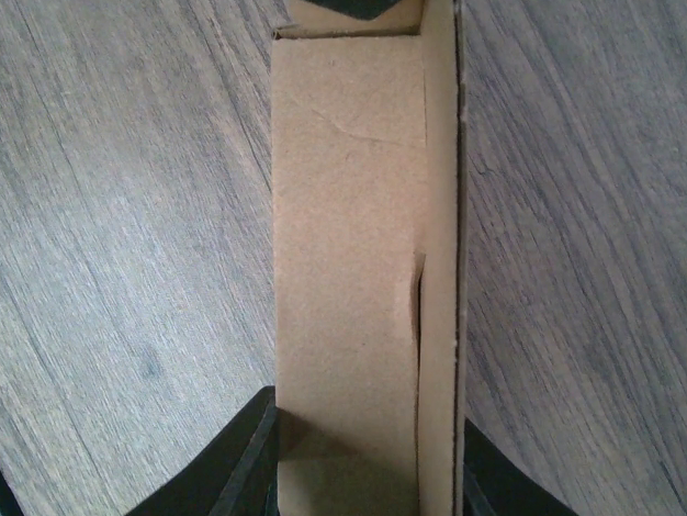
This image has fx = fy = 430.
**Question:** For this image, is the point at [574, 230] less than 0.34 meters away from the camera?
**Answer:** yes

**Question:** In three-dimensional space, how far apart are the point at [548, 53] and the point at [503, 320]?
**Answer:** Looks like 0.140 meters.

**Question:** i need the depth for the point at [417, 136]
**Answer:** 0.081 meters from the camera.

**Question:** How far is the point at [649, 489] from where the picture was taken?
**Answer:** I'd estimate 0.221 meters.

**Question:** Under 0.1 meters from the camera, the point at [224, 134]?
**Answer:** no

